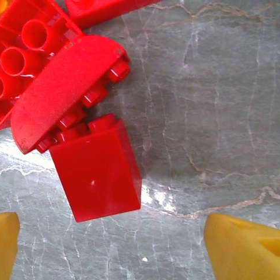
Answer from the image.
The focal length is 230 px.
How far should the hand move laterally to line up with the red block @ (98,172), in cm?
Left by 0.6 cm.
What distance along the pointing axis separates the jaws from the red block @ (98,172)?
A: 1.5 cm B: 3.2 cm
A
